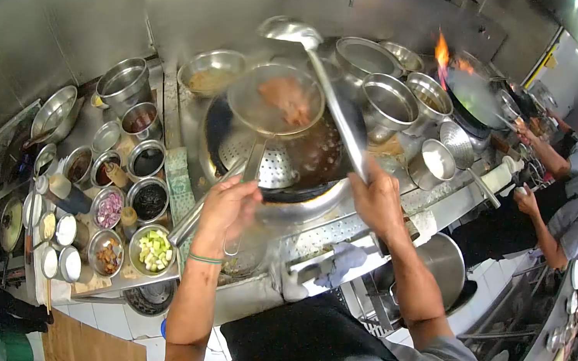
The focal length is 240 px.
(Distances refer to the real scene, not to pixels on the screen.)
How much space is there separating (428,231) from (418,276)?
41.8 centimetres

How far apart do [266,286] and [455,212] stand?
2.473ft

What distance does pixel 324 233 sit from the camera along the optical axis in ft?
2.266

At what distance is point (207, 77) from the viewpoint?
0.917 meters

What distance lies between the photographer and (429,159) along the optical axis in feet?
2.465

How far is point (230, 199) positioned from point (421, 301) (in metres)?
0.366

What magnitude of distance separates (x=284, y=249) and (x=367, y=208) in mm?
376

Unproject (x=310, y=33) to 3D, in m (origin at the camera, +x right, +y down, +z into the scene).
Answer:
(0.039, -0.269, 0.374)

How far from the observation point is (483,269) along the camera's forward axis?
4.271ft

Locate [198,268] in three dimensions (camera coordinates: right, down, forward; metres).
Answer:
(-0.140, 0.135, 0.332)

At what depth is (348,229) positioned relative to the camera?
0.707 metres

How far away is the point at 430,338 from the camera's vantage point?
28.2 cm

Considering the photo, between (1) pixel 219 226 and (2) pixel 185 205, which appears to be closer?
(1) pixel 219 226

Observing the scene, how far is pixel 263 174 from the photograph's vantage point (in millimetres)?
548

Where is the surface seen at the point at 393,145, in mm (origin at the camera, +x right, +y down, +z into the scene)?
(408, -137, 870)

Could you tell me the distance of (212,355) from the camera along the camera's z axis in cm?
97.2

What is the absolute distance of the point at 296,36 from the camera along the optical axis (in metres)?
0.367

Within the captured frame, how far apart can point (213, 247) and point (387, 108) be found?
80.3cm

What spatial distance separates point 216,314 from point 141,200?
16.84 inches
